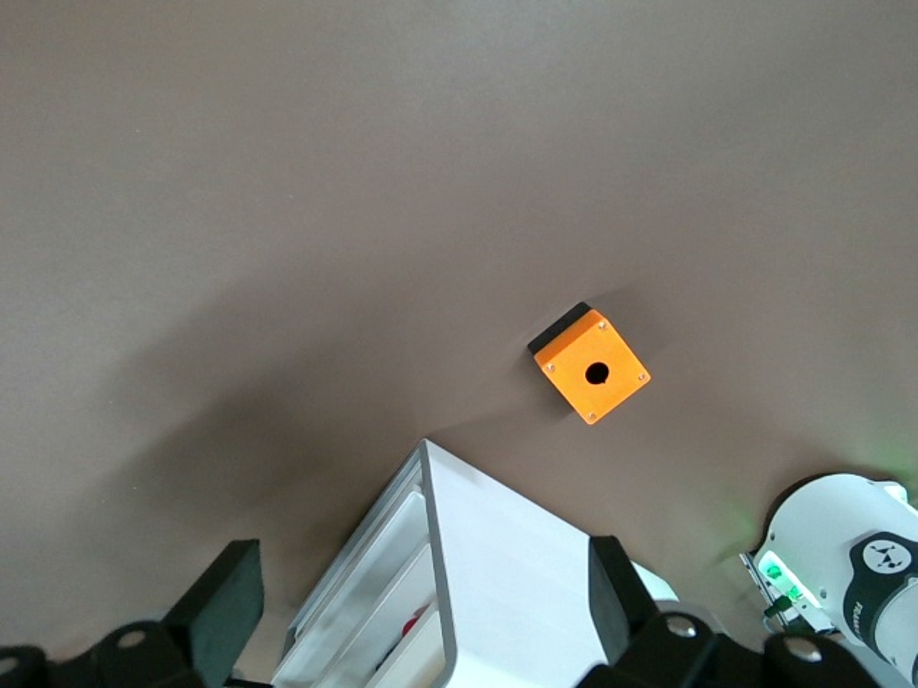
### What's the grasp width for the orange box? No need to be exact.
Looks like 0.07 m.

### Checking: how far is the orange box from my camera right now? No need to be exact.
Close to 0.49 m.

